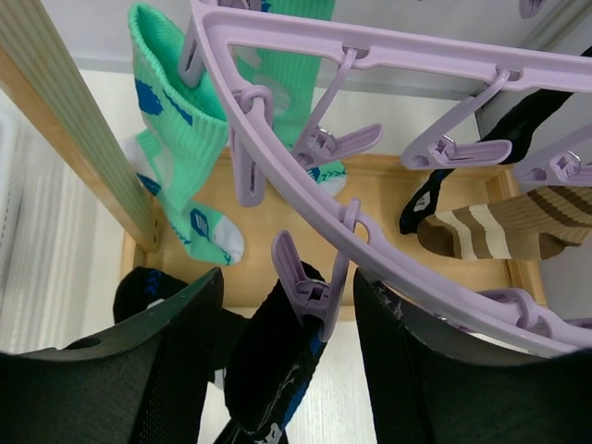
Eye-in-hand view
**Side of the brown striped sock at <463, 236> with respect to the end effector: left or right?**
Right.

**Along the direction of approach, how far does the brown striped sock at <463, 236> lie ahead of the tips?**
7.5 inches.

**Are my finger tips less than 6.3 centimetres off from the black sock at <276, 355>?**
Yes.

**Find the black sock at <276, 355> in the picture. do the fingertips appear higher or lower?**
Higher.

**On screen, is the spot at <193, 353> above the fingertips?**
No.

